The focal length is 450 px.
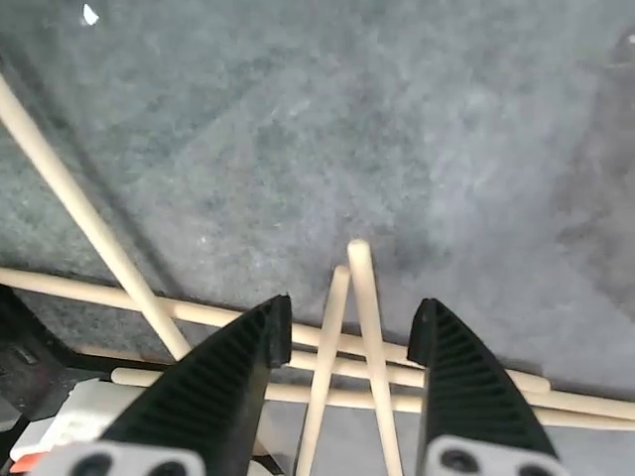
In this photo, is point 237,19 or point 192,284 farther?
point 192,284

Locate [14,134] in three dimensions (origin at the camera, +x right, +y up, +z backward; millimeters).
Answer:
(-78, 26, -112)

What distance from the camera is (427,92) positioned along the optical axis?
0.113 metres

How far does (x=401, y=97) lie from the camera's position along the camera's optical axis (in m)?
0.114

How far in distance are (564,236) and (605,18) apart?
0.189ft

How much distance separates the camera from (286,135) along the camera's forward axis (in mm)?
119

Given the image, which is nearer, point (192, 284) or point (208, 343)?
point (208, 343)

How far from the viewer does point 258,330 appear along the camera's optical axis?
114 millimetres

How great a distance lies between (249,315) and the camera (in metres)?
0.118

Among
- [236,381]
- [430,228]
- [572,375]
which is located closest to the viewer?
[236,381]

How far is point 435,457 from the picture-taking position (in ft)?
0.244

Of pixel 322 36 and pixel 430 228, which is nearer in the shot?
pixel 322 36

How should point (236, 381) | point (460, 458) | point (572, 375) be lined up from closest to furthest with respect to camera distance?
1. point (460, 458)
2. point (236, 381)
3. point (572, 375)

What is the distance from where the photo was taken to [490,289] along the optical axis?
0.463 feet

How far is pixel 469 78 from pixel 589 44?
28mm

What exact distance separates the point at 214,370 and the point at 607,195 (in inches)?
4.45

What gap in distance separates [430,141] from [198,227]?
0.234 feet

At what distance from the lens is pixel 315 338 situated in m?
0.151

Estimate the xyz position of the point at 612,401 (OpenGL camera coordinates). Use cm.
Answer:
(10.3, -5.9, -16.1)

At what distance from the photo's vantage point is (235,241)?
5.37 inches

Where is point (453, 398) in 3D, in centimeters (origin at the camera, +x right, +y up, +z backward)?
(2.5, -3.2, -9.0)

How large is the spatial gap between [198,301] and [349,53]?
0.299ft

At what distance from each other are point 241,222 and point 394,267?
4.9 centimetres
